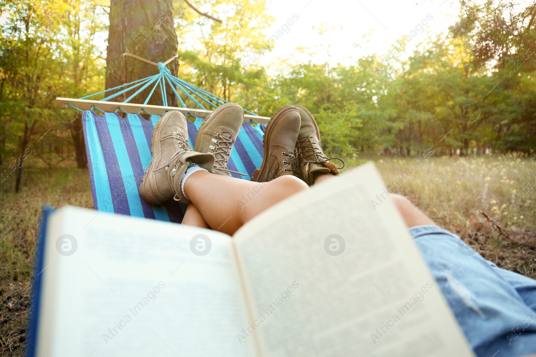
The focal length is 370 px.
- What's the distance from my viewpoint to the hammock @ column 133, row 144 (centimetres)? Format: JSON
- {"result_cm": 131.5}
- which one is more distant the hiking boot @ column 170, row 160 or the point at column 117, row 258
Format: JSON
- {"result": "hiking boot @ column 170, row 160"}
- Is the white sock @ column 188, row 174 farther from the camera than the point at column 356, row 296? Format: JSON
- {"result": true}
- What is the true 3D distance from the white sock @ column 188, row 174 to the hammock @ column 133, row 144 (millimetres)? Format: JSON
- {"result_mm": 389}
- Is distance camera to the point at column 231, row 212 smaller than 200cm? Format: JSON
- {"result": true}
